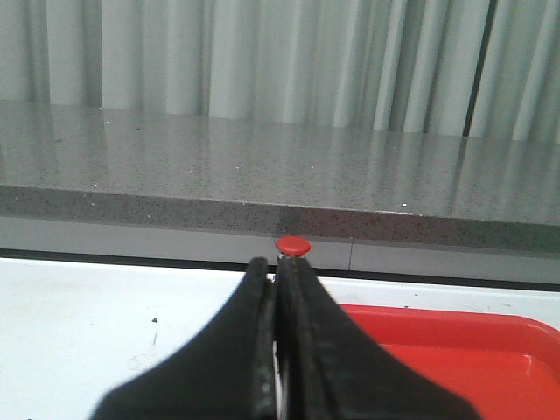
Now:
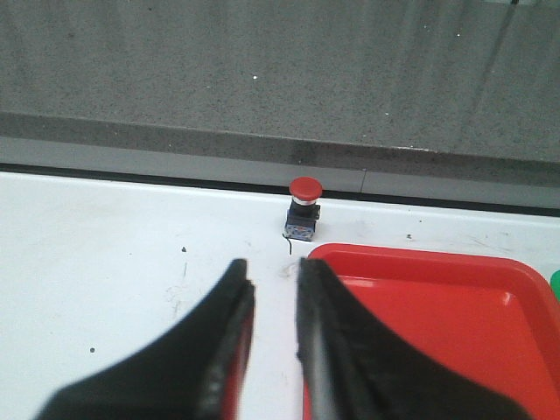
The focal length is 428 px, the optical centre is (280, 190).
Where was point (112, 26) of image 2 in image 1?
[101, 137]
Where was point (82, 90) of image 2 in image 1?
[64, 171]
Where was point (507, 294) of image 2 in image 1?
[527, 357]
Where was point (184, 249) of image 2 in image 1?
[155, 320]
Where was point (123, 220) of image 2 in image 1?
[88, 295]
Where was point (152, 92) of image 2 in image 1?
[135, 174]
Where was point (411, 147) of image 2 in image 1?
[396, 211]
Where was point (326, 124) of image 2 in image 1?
[309, 196]
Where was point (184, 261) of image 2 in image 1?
[154, 330]
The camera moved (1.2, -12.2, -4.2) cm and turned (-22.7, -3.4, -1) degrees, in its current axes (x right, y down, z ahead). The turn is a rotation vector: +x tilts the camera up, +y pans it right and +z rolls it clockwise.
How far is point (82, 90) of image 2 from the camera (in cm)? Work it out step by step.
Same point in image 1: (64, 171)
Lens distortion: small
Without the rotation = (64, 171) rotated by (22.7, 3.4, 1) degrees = (77, -12)
Shift in y = -12 − 90 = -102 px
Pixels from centre = -12 − 190 = -202 px
Depth = (focal length × move down − pixels from centre × move ahead) ÷ shift = (428 × (-12.2) − (-202) × (-4.2)) ÷ (-102) = (-5221.6 − 848.4) ÷ (-102) = -6070 ÷ (-102) = 59.5 cm
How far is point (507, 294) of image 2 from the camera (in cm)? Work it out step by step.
Same point in image 1: (527, 357)
Lens distortion: small
Without the rotation = (527, 357) rotated by (22.7, 3.4, 1) degrees = (541, 186)
Shift in y = 186 − 294 = -108 px
Pixels from centre = 186 − 190 = -4 px
Depth = (focal length × move down − pixels from centre × move ahead) ÷ shift = (428 × (-12.2) − (-4) × (-4.2)) ÷ (-108) = (-5221.6 − 16.8) ÷ (-108) = -5238.4 ÷ (-108) = 48.5 cm
